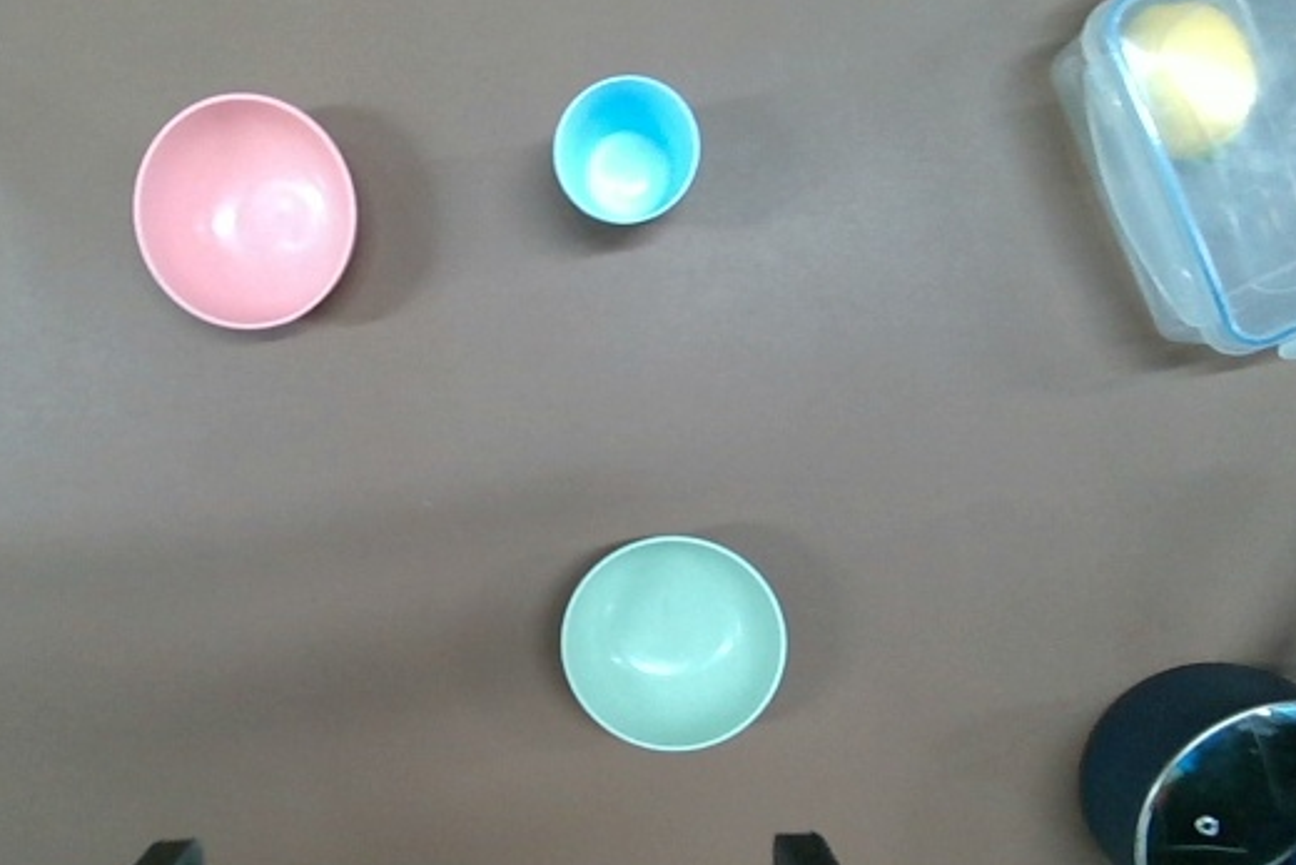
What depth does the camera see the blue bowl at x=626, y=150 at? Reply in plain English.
Seen from the camera, the blue bowl at x=626, y=150 lies at a depth of 57.9 cm.
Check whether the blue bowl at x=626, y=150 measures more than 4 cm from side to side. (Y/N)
Y.
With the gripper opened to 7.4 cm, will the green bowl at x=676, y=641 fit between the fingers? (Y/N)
N.
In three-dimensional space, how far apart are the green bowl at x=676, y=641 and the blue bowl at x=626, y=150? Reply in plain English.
Between the green bowl at x=676, y=641 and the blue bowl at x=626, y=150, the distance is 30.9 cm.
